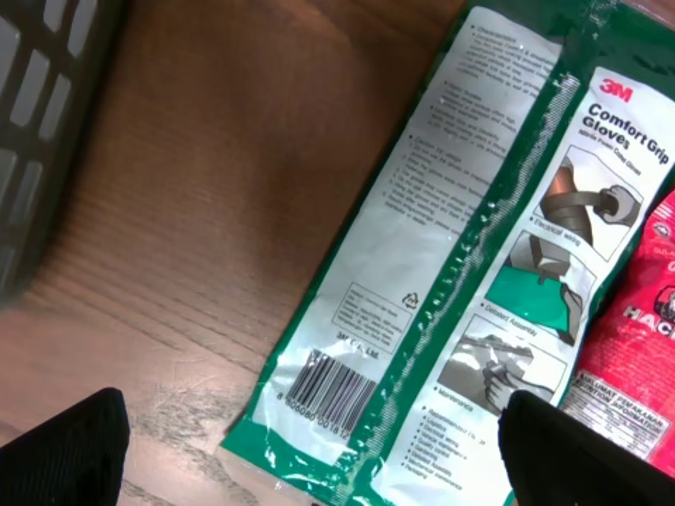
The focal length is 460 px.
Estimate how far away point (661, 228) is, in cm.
22.4
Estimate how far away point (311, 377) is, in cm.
22.3
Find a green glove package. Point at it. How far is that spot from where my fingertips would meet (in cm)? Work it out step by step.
Where the fingertips would meet: pixel (302, 419), depth ≈ 9.5 cm
Green glove package: pixel (568, 99), depth ≈ 22.1 cm
Ahead = object depth - fingertip depth = 22.1 - 9.5 = 12.6 cm
Right of the fingertips ≈ 12.9 cm
Down from the fingertips ≈ -11.1 cm
Distance = √(ahead² + right² + down²) = √(12.6² + 12.9² + (-11.1)²) = 21.2 cm
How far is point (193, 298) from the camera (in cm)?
23.2
